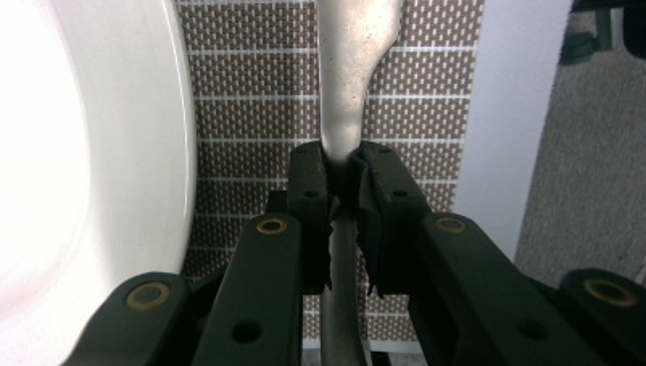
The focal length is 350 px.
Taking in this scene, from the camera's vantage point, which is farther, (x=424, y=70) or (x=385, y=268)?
(x=424, y=70)

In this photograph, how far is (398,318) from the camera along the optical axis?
13.2 centimetres

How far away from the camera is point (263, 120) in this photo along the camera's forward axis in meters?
0.11

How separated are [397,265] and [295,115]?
0.06m

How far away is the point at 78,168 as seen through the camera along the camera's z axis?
10.6 cm

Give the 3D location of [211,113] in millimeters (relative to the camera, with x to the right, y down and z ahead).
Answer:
(-35, -22, 109)

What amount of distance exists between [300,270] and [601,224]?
99.1 cm

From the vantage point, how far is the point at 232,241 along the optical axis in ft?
0.41

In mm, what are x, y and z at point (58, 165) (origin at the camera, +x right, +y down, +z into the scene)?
(-82, -6, 106)

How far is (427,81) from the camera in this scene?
0.10 metres

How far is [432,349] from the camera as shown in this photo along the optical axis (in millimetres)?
72

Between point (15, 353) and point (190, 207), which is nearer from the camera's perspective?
point (190, 207)

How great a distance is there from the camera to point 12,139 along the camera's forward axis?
0.10 meters

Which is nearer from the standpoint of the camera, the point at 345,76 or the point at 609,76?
the point at 345,76

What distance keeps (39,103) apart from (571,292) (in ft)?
0.46

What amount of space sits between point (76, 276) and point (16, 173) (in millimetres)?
38

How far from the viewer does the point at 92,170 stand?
0.10 meters
